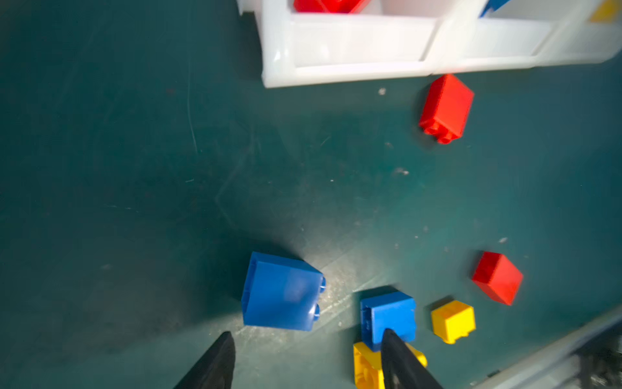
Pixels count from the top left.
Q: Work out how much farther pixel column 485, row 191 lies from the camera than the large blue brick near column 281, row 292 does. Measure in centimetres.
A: roughly 8.8 centimeters
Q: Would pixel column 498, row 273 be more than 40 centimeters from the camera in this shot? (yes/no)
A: no
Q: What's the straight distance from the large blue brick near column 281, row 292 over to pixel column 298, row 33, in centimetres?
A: roughly 12.3 centimeters
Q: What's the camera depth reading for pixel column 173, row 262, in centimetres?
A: roughly 12.7 centimeters
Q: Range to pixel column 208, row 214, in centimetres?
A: roughly 13.2 centimeters
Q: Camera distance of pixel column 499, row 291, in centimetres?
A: roughly 19.9 centimeters
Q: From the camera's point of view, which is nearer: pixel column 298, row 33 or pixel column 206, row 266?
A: pixel column 298, row 33
